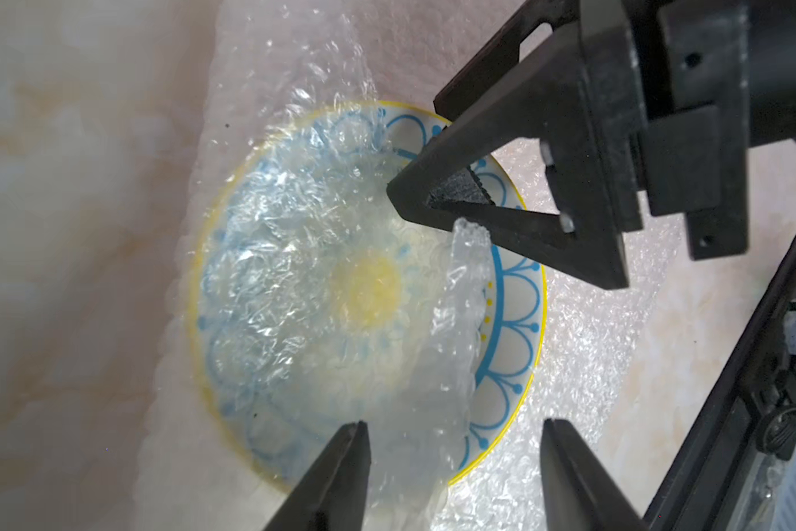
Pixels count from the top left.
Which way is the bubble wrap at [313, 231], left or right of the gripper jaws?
left
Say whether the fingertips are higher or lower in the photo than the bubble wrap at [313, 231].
lower
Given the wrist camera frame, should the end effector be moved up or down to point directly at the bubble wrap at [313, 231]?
up
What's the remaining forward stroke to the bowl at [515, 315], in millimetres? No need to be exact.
68 mm
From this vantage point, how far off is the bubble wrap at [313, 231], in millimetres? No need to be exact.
143 mm
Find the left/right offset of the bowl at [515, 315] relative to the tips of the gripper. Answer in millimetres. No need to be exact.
right by 28 mm
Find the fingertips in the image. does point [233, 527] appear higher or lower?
lower
